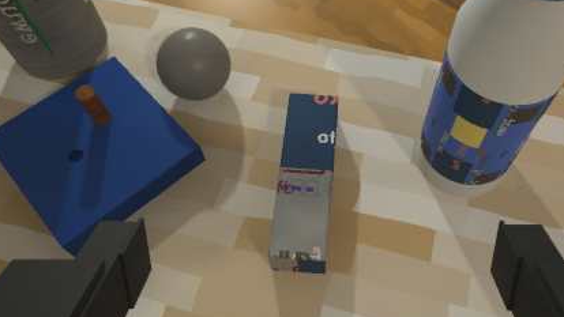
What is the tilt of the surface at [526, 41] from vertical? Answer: Approximately 21°
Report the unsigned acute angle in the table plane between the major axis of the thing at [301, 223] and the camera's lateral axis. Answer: Approximately 83°
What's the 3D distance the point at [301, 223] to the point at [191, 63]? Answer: Approximately 4.0 in
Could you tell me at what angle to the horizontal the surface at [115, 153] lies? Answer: Approximately 0°
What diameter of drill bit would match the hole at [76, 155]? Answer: Approximately 0.3 in
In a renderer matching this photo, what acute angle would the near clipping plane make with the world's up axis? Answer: Approximately 61°
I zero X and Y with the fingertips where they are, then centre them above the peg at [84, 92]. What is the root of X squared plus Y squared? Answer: Approximately 6.2 in
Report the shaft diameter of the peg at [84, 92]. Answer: Approximately 0.4 in
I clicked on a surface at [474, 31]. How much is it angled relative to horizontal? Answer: Approximately 69°
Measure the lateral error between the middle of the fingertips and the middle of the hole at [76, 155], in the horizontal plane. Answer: Approximately 5.9 in
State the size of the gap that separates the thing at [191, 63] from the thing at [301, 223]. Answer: Approximately 1.4 in
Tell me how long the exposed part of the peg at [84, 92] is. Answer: Approximately 1.0 in
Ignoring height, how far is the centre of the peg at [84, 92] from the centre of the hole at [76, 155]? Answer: Approximately 0.9 in
